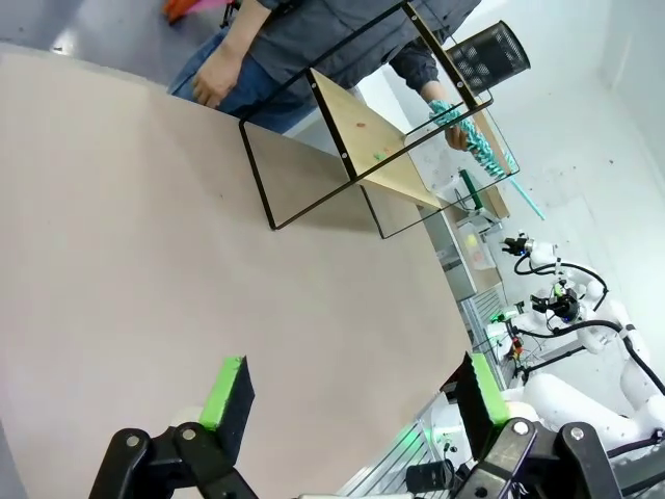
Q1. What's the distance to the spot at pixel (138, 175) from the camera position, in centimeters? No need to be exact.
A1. About 41 cm.

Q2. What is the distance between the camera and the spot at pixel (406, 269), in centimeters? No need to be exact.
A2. Looks like 103 cm.

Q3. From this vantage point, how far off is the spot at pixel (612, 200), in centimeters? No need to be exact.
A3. The camera is 219 cm from the spot at pixel (612, 200).

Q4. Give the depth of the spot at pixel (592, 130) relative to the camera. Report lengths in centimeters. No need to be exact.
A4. Roughly 229 cm.

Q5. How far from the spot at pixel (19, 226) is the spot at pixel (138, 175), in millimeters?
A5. About 177 mm, straight-line.

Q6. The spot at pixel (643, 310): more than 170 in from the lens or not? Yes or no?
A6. no

